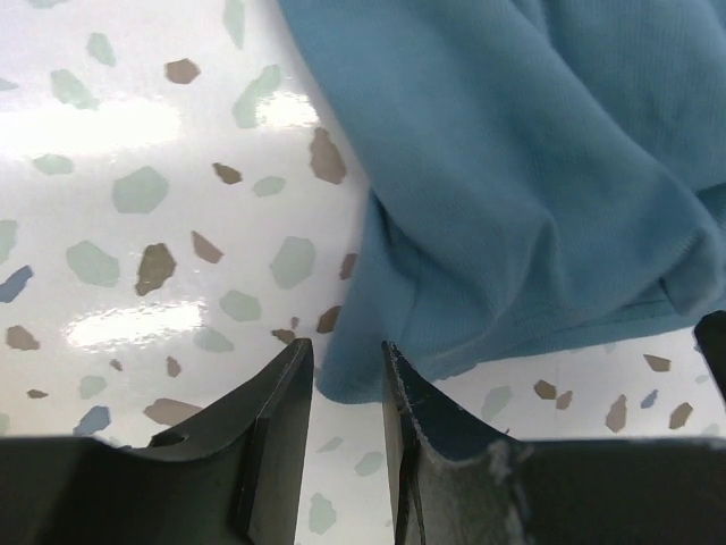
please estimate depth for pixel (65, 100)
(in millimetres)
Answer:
141mm
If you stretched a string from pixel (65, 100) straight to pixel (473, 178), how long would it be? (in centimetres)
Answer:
13.7cm
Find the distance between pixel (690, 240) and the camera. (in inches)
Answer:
6.2in
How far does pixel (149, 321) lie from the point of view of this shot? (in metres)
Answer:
0.163m
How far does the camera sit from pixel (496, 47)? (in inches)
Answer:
5.6in
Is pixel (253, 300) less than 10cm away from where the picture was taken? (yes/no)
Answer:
no
